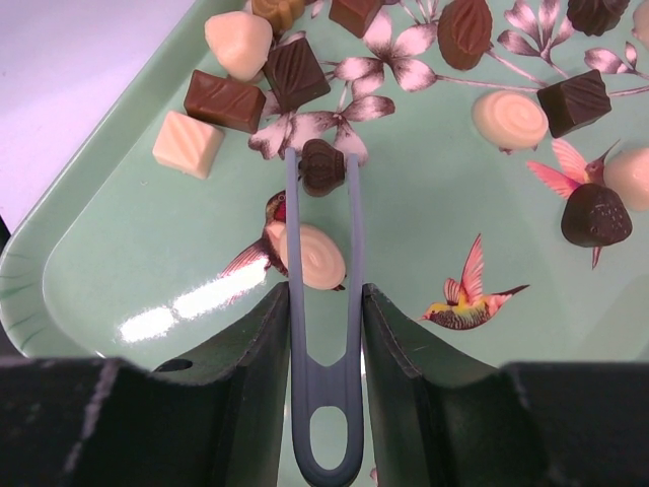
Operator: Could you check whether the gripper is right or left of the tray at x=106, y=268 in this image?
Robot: right
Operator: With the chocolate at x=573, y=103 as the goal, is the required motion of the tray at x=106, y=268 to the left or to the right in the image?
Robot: right
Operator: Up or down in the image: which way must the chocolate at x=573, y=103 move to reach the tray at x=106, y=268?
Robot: down
